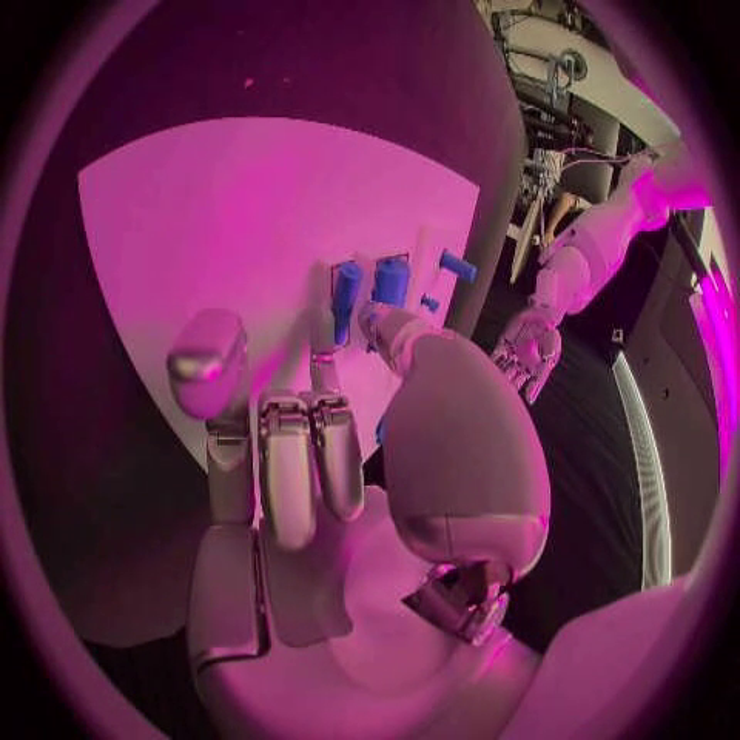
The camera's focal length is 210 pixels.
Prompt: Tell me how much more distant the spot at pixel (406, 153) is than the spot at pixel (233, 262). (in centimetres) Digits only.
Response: 4.3

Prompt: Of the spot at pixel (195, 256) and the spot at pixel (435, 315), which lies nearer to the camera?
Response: spot at pixel (195, 256)

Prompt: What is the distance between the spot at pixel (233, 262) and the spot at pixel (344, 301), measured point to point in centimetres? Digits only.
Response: 7.0

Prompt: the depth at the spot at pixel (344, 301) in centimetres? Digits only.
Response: 13.2

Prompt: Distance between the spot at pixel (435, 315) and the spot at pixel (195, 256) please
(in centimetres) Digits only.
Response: 30.0

